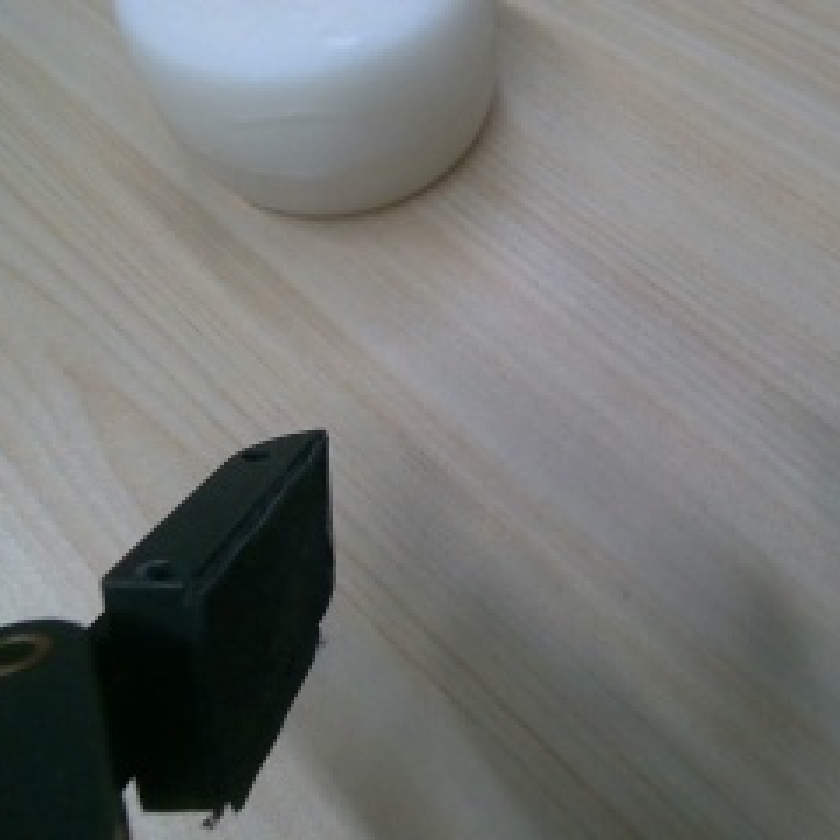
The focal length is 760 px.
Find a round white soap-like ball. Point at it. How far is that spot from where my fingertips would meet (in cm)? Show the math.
Where the fingertips would meet: pixel (583, 463), depth ≈ 11.2 cm
Round white soap-like ball: pixel (327, 96), depth ≈ 11.7 cm
Forward = object depth − fingertip depth = 11.7 − 11.2 = 0.5 cm
Right of the fingertips ≈ -3.9 cm
Down from the fingertips ≈ -5.7 cm
Straight-line distance = √(forward² + right² + down²) = √(0.5² + (-3.9)² + (-5.7)²) = 6.9 cm
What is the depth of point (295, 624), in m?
0.081
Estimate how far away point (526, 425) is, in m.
0.133
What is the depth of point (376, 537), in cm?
12.6
